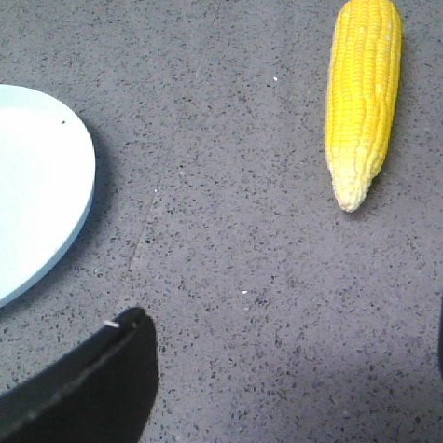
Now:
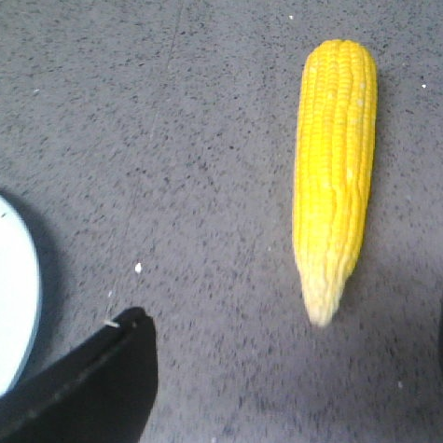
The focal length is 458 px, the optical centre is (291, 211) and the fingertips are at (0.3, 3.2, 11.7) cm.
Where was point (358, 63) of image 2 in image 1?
[386, 10]
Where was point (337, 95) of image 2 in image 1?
[367, 30]
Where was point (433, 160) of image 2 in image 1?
out of view
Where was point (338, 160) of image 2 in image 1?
[369, 76]
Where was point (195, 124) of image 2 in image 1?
[236, 67]
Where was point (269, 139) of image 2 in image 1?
[301, 81]
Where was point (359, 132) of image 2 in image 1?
[387, 59]
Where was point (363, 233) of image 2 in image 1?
[388, 141]
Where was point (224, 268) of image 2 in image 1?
[259, 176]
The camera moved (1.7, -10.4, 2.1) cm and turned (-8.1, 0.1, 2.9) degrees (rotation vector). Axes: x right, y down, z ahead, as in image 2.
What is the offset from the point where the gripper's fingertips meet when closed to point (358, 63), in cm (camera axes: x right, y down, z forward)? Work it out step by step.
Same point in image 1: (386, 10)
Lens distortion: small
With the camera's turn undone = (386, 10) rotated by (8.1, -0.1, -2.9) degrees = (380, -78)
Disparity in y = -78 - 63 = -141 px
Pixels from centre = -78 - 211 = -289 px
Depth = (focal length * move down - pixels from centre * move ahead) / disparity = (458 * (-10.4) - (-289) * 2.1) / (-141) = (-4763.2 - (-606.9)) / (-141) = -4156.3 / (-141) = 29.5 cm
Right of the camera = (x - centre x) * depth / focal length = (358 - 291) * 29.5 / 458 = 4.3 cm
Down from the camera = (y - centre y) * depth / focal length = (63 - 211) * 29.5 / 458 = -9.5 cm
Offset = (right, down, depth) - fingertips = (4.3, -9.5, 29.5) - (0.3, 3.2, 11.7) = (4.0, -12.7, 17.8) cm
Would the fingertips close on that exact spot? no
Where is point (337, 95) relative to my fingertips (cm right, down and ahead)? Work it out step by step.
Same point in image 1: (367, 30)
Lens distortion: small
With the camera's turn undone = (367, 30) rotated by (8.1, -0.1, -2.9) degrees = (360, -54)
Disparity in y = -54 - 95 = -149 px
Pixels from centre = -54 - 211 = -265 px
Depth = (focal length * move down - pixels from centre * move ahead) / disparity = (458 * (-10.4) - (-265) * 2.1) / (-149) = (-4763.2 - (-556.5)) / (-149) = -4206.7 / (-149) = 28.2 cm
Right of the camera = (x - centre x) * depth / focal length = (337 - 291) * 28.2 / 458 = 2.8 cm
Down from the camera = (y - centre y) * depth / focal length = (95 - 211) * 28.2 / 458 = -7.1 cm
Offset = (right, down, depth) - fingertips = (2.8, -7.1, 28.2) - (0.3, 3.2, 11.7) = (2.5, -10.3, 16.5) cm
Would the fingertips close on that exact spot? no
